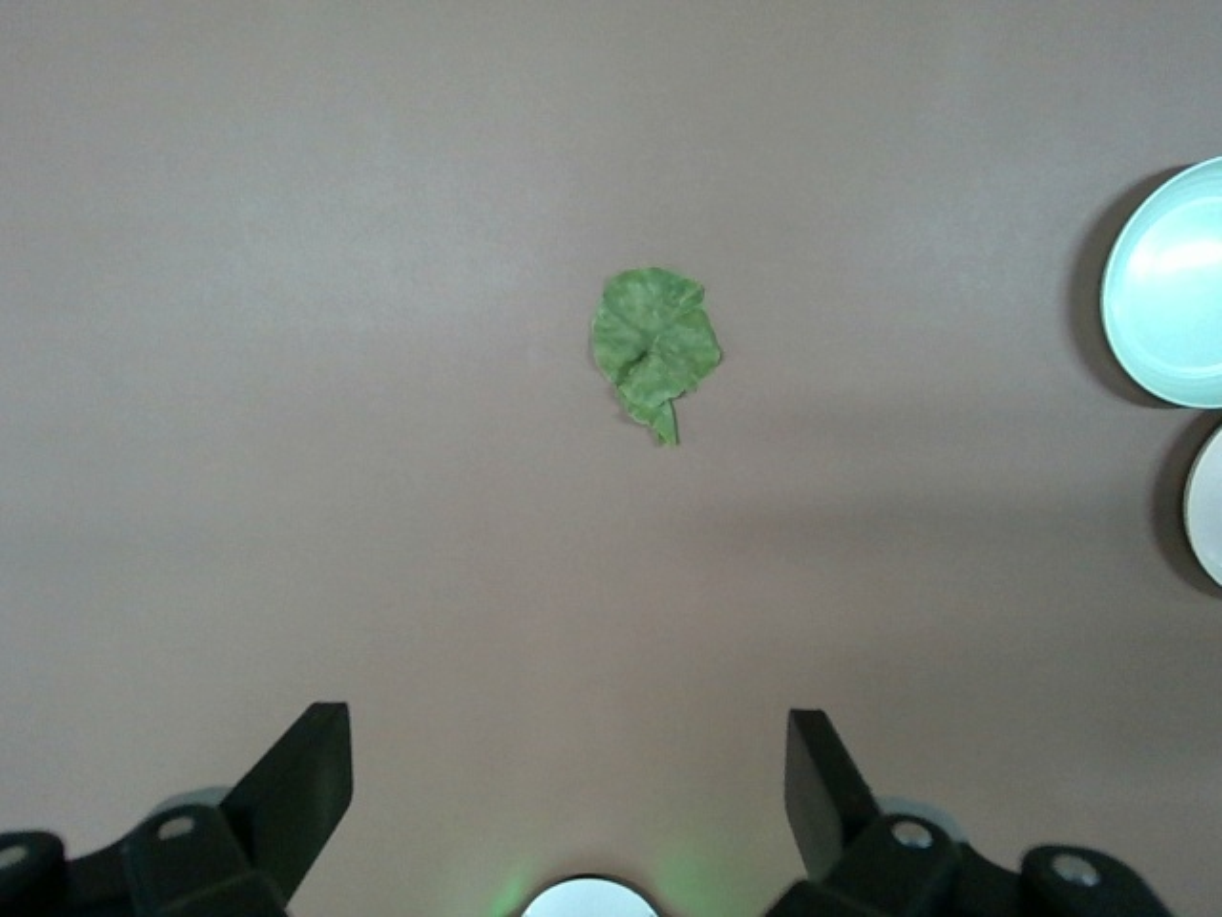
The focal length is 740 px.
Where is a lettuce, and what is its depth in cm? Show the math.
Pixel: (655, 342)
Edge pixels: (620, 406), (686, 278)
Size in pixels = √((686 - 620)² + (406 - 278)²) = 144 px
Actual size ≈ 12.0 cm
Distance from the camera = focal length · actual size / size in pixels = 740 · 12.0 / 144 = 61.7 cm
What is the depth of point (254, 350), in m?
0.63
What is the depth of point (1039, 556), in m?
0.66
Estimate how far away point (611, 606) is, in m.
0.67
